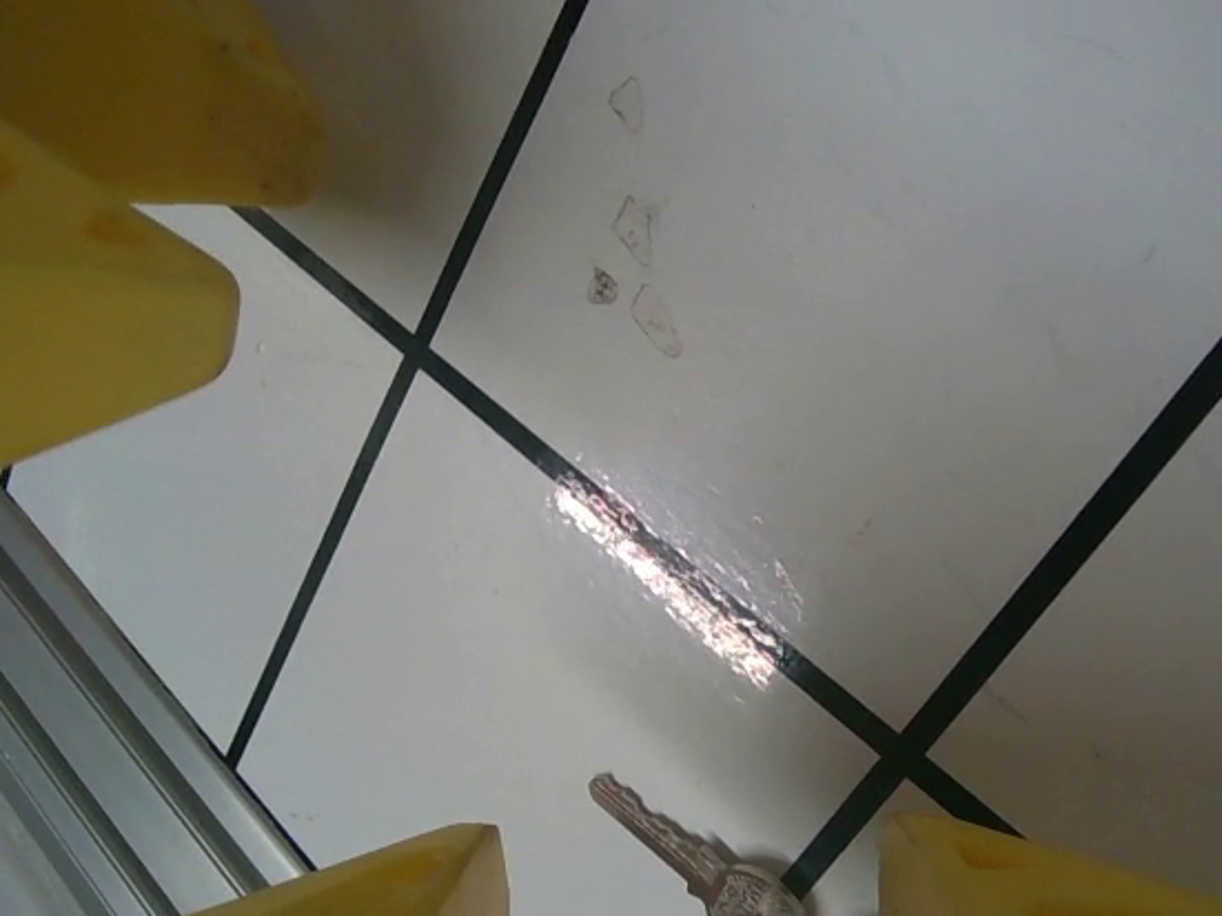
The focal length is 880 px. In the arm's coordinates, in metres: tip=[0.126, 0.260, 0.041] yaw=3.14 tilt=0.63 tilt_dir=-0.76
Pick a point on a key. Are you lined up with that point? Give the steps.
Key: at (675, 843)
Spot straight below the gripper: (796, 779)
Error right in the picture ≈ -0.020 m
Error up in the picture ≈ -0.012 m
Picture right, in the arm's axes = (cos(yaw), sin(yaw)) = (cos(3.14), sin(3.14)) = (-1.000, 0.002)
Picture up, in the arm's axes = (-sin(yaw), cos(yaw)) = (-0.002, -1.000)
Move = error right · picture right + error up · picture up = -0.020 · (-1.000, 0.002) + (-0.012) · (-0.002, -1.000) = (0.020, 0.012) m
Target = tip + move = (0.126, 0.260) + (0.020, 0.012) = (0.146, 0.272) m
Length of the move = √(0.020² + 0.012²) = 0.023 m
Lined up (within 0.02 m)? 0.023 ≥ 0.02, so no
